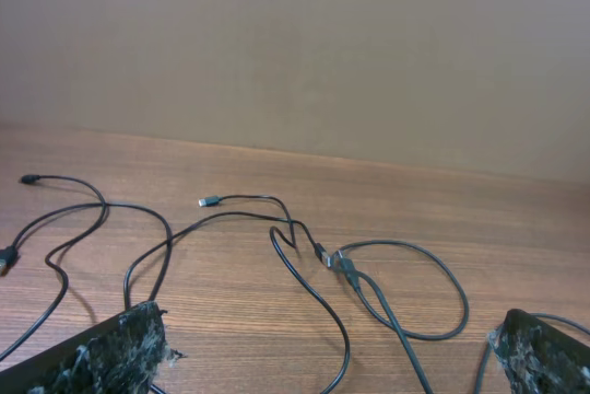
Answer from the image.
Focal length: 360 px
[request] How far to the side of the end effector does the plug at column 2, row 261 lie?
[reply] Left by 29.3 cm
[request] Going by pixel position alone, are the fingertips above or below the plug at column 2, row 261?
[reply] Below
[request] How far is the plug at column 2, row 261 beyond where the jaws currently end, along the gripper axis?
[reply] 18.1 cm
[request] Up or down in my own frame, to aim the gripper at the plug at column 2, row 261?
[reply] Down
